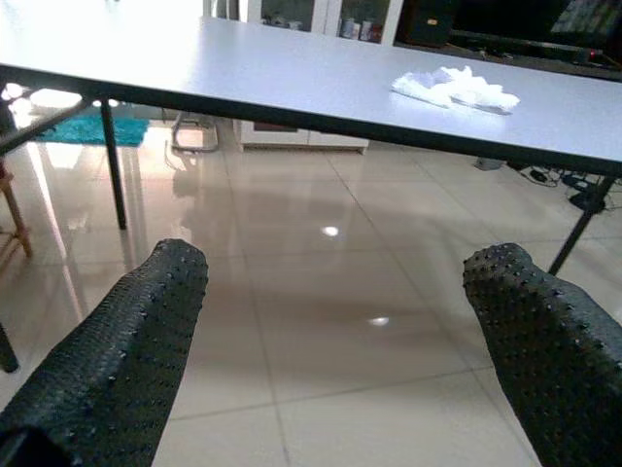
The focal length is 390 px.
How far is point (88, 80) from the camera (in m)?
0.439
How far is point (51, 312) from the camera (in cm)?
95.5
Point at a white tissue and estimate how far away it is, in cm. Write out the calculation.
Location: (445, 87)
Edge pixels: (394, 81), (501, 90)
Apparent size = sqrt((501 - 394)^2 + (90 - 81)^2) = 107 px
Physical size ≈ 16.0 cm
Distance from the camera = focal length * physical size / apparent size = 390 * 16.0 / 107 = 58.3 cm
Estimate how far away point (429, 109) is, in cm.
52.0
